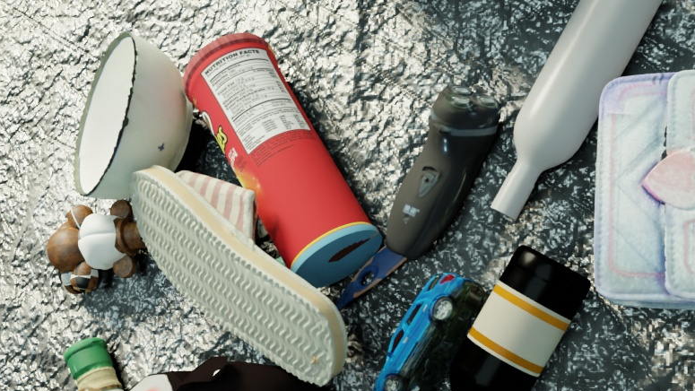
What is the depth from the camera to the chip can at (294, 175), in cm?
69.3
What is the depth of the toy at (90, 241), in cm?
79.2
